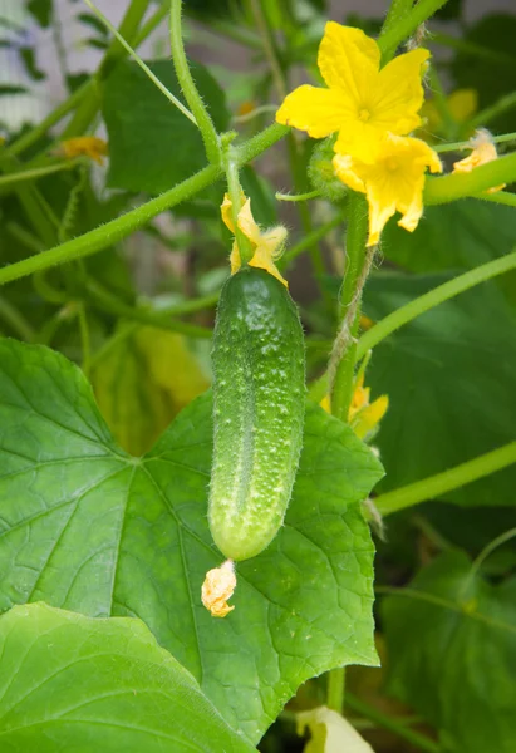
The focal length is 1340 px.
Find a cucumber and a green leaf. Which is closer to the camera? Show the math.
Cucumber: pixel (254, 412), depth ~ 44.2 cm
Green leaf: pixel (155, 127), depth ~ 63.2 cm
Depths: 44.2 < 63.2
Answer: cucumber
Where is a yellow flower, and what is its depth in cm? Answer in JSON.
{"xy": [358, 93], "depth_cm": 44.9}
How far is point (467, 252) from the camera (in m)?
0.765
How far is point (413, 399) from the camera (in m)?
0.681
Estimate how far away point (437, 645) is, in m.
0.705
